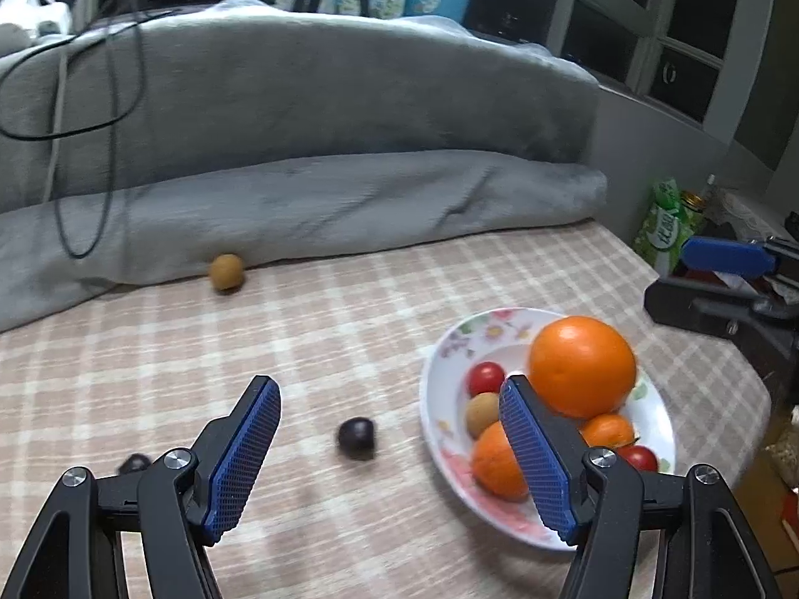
the dark fruit - width ... 0.022 m
camera-to-dark fruit distance ... 0.197 m
estimated 3D distance, the dark fruit at (357, 435) to the table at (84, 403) ... 0.180 m
